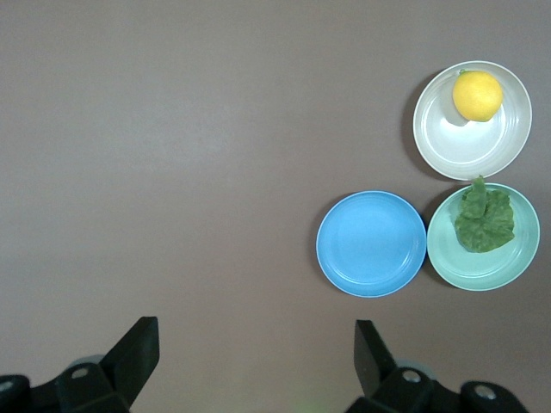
1. Give me the direct distance from pixel 193,65 to the lemon seen at 477,95. A rough figure will do.
47 cm
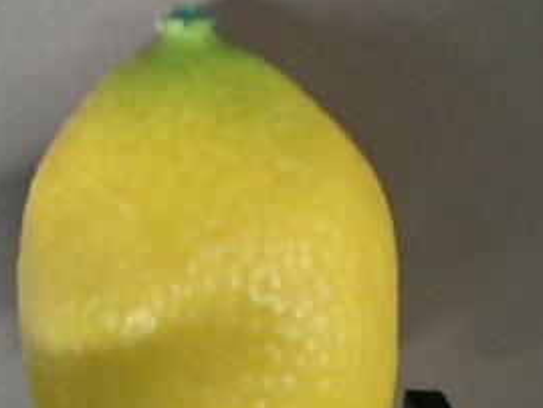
2. Give me the direct distance from pixel 91,71 to pixel 352,156. A rough figure will do.
6 cm
